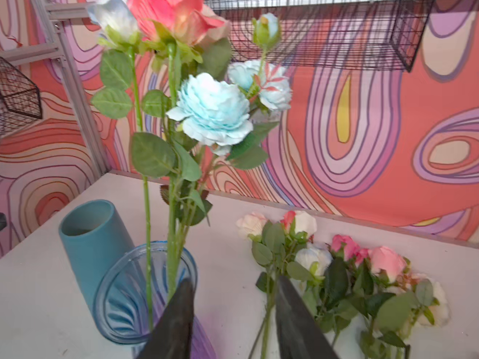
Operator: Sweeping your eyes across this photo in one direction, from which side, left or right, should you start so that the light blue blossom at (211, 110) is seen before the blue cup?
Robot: Right.
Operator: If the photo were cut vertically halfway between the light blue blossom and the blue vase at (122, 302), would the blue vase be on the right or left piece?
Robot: Left.
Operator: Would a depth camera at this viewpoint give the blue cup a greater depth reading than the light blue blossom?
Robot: Yes.
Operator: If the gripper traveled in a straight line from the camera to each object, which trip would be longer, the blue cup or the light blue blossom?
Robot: The blue cup.
